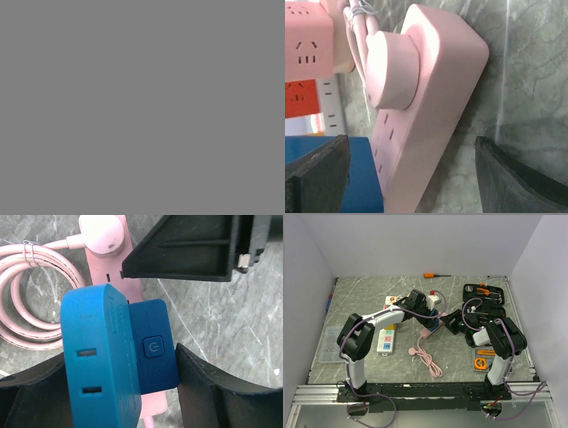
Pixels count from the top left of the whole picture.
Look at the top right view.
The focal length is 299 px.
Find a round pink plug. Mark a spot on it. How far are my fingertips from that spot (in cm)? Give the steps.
Where the fingertips would meet: at (412, 141), depth ~ 14.9 cm
Round pink plug: at (392, 71), depth ~ 12.8 cm
Forward = object depth - fingertip depth = 12.8 - 14.9 = -2.1 cm
Right of the fingertips ~ -0.8 cm
Down from the fingertips ~ -3.2 cm
Distance = sqrt(forward**2 + right**2 + down**2) = sqrt((-2.1)**2 + (-0.8)**2 + (-3.2)**2) = 3.9 cm
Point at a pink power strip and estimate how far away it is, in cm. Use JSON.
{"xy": [429, 97], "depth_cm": 13.2}
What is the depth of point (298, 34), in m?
0.260
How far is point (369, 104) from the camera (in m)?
0.302
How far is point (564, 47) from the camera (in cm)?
10.6
